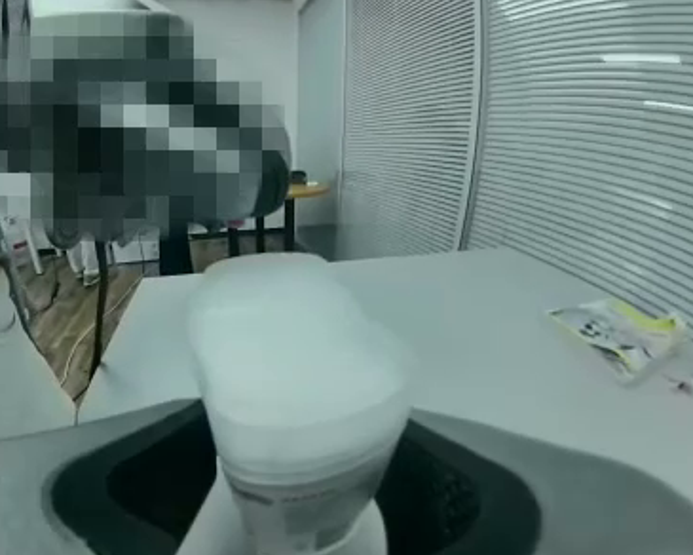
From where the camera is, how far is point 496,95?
0.85m

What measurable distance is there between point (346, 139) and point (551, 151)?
1.41 meters

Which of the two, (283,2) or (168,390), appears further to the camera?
(283,2)

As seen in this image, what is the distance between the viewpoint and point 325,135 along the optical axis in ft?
7.13

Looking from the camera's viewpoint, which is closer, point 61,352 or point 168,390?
point 168,390

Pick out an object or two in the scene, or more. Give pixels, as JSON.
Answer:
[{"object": "cotton swab container", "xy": [291, 438]}]

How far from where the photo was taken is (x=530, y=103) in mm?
749

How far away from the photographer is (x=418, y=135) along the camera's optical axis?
1.24m

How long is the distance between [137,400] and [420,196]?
1.30m

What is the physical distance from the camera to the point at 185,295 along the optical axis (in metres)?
0.46

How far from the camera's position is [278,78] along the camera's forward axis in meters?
2.56

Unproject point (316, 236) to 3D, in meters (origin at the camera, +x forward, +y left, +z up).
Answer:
(2.674, 0.283, 0.386)

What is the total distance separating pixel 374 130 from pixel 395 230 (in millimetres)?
605

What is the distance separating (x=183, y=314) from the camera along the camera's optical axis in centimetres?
40.8

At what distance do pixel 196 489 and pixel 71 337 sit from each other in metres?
2.01

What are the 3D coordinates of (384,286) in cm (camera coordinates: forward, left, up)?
(57.5, -7.6, -1.7)

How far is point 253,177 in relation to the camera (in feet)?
0.29

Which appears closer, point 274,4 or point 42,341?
point 42,341
